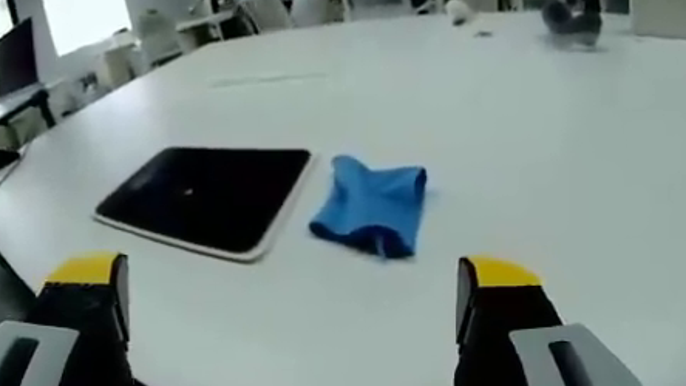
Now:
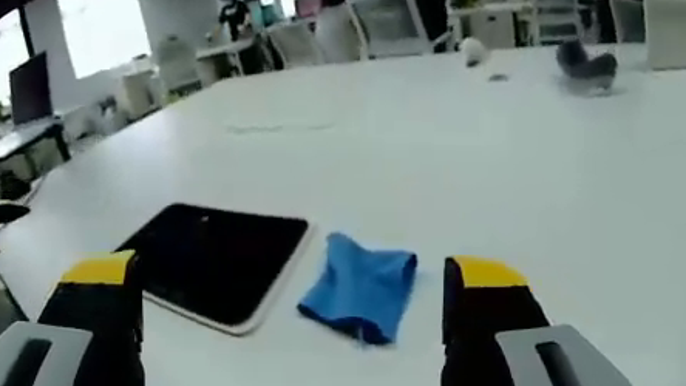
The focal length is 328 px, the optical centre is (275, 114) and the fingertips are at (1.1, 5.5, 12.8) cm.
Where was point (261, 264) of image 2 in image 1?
[265, 195]
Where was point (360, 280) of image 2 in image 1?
[370, 197]
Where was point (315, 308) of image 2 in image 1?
[328, 224]
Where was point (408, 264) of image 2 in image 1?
[418, 179]
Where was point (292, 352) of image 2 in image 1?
[304, 273]
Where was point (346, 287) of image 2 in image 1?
[358, 202]
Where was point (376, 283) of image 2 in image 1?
[387, 198]
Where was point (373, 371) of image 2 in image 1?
[392, 286]
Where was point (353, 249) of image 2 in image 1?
[360, 169]
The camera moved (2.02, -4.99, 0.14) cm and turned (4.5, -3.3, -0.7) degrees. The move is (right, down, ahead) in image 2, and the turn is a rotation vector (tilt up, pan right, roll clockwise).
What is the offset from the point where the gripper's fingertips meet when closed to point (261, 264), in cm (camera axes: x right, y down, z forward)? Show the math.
Match in image 1: (265, 195)
Lens distortion: too large to triangulate
Depth by eye ≈ 30.4 cm
Right of the camera ≈ -1.4 cm
Down from the camera ≈ 15.1 cm
Offset = (right, down, depth) - fingertips = (-1.4, 15.1, 30.4) - (1.1, 5.5, 12.8) = (-2.5, 9.6, 17.6) cm
Would the fingertips close on that exact spot? no
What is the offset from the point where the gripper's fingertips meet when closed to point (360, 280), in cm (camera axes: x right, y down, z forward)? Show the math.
Match in image 1: (370, 197)
Lens distortion: too large to triangulate
Depth by eye ≈ 23.6 cm
Right of the camera ≈ 6.8 cm
Down from the camera ≈ 13.6 cm
Offset = (right, down, depth) - fingertips = (6.8, 13.6, 23.6) - (1.1, 5.5, 12.8) = (5.7, 8.1, 10.8) cm
Would the fingertips close on that exact spot? no
